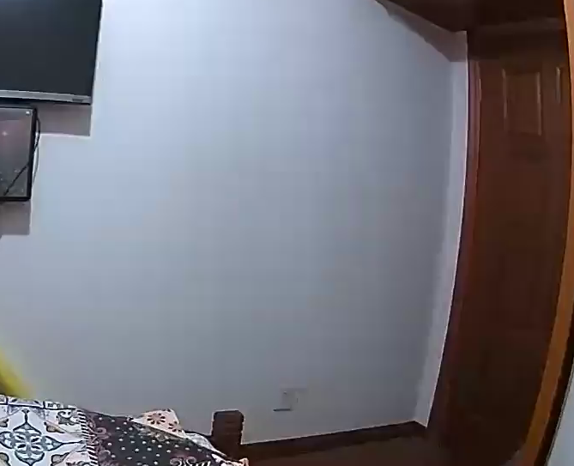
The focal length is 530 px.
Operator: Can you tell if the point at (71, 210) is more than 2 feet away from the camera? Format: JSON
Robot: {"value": true}
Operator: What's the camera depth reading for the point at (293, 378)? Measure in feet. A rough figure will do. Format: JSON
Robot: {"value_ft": 7}
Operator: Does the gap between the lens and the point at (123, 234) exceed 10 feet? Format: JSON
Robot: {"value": false}
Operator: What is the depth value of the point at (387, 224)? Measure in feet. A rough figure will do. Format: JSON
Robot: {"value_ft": 7}
